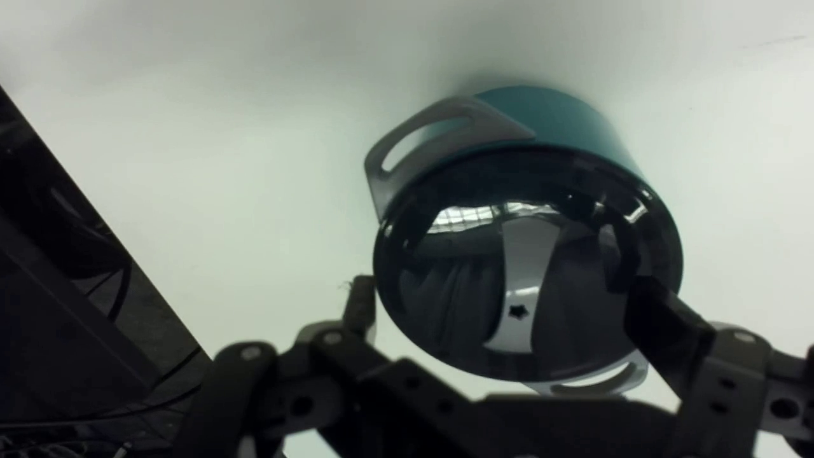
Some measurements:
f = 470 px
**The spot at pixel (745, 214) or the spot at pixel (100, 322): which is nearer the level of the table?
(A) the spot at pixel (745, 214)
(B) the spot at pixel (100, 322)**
A

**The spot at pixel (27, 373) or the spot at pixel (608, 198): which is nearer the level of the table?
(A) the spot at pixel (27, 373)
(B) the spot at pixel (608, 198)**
A

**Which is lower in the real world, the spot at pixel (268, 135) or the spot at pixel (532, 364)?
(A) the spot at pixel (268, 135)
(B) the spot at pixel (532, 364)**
A

